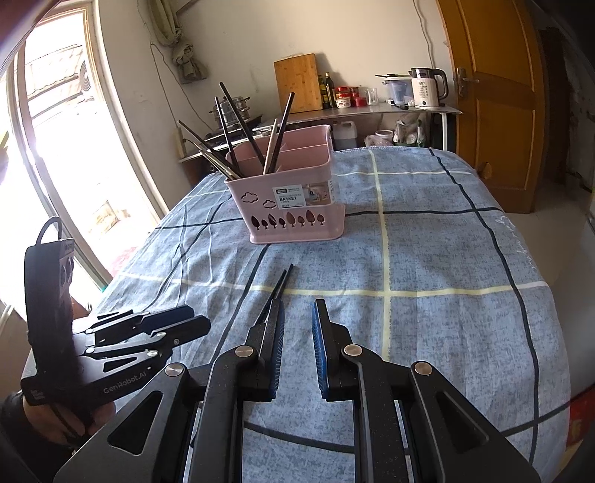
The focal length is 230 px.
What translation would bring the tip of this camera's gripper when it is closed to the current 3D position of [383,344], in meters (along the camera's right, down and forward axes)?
(0.079, 0.051, 0.057)

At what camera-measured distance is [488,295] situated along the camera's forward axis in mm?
178

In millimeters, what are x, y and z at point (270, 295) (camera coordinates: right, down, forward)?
(-31, 55, 267)

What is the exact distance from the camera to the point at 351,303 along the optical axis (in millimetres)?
231

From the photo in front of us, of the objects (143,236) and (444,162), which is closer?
(444,162)

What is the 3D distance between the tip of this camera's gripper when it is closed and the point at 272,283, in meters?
0.16

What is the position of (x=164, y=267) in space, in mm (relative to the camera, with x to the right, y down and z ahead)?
(-242, 33, 374)

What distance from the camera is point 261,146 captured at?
34.3 centimetres

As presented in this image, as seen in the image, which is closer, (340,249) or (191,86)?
(340,249)

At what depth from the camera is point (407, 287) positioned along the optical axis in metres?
0.23

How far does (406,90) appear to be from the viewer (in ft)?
3.34

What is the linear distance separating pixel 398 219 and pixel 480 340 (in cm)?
21.1

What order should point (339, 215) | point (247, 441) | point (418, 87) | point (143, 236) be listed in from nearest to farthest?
point (247, 441) → point (339, 215) → point (418, 87) → point (143, 236)

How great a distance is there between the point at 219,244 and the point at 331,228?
7.51 inches

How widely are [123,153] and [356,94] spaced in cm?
163.4

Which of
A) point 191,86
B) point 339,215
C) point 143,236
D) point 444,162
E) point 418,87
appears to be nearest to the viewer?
point 339,215

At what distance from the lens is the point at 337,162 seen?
0.53m

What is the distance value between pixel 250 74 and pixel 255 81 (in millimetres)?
76

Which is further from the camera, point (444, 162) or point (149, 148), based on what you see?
point (149, 148)

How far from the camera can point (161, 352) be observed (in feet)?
0.42

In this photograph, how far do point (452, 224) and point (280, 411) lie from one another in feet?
1.04

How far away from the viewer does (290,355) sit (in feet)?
0.68

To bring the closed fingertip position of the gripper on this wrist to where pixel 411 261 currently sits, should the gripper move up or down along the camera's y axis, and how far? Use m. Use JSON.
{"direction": "up", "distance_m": 0.022}

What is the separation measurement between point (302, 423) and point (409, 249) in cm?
22.9

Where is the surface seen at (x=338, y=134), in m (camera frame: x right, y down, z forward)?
(0.292, -0.798, 1.426)

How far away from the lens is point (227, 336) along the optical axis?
23.7 centimetres

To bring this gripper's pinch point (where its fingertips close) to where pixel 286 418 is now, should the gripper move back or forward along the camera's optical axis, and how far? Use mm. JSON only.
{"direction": "forward", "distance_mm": 28}
